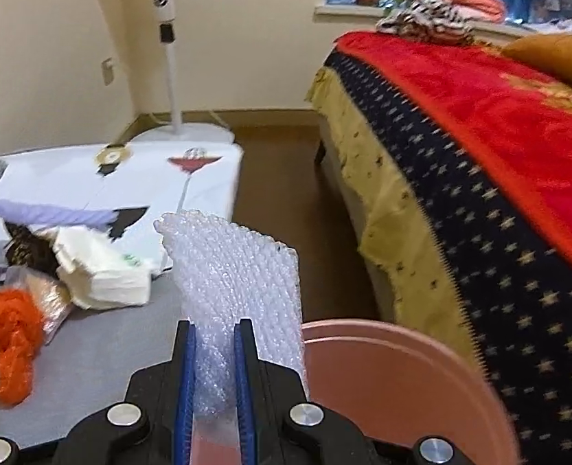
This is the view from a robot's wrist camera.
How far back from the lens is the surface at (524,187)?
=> Roughly 0.311 metres.
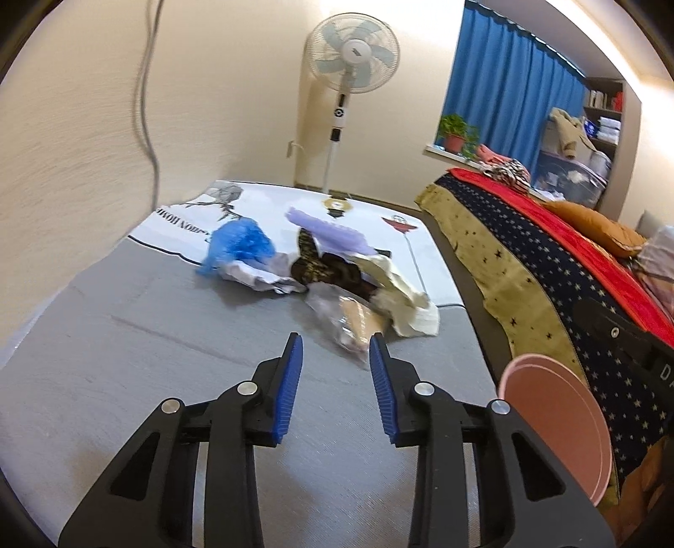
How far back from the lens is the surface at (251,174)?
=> Roughly 0.767 metres.
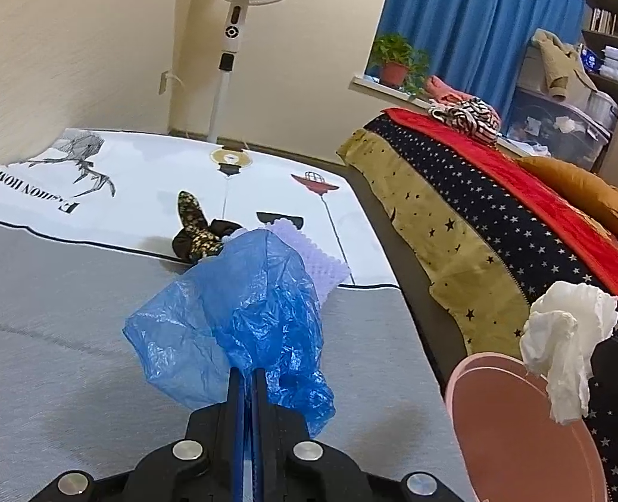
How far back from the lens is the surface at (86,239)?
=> Roughly 0.295 metres.
